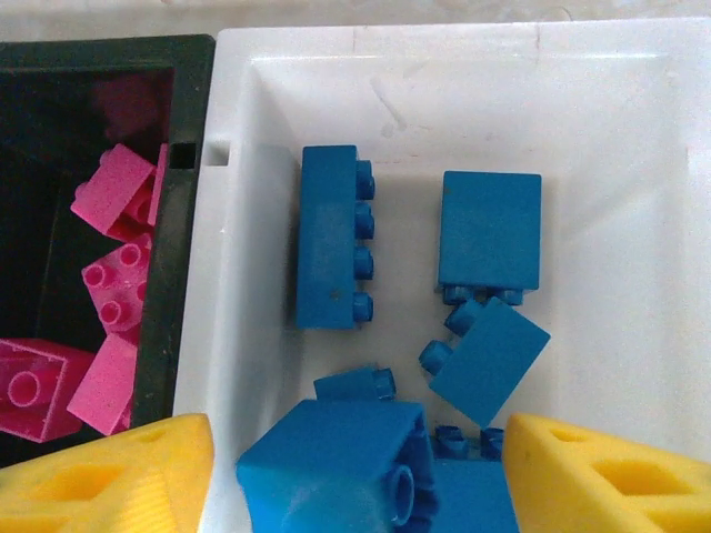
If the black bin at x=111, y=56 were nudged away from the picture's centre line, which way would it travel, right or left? left
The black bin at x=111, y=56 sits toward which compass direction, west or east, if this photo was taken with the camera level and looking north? west
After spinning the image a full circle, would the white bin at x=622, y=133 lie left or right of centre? right
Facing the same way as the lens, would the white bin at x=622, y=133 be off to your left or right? right
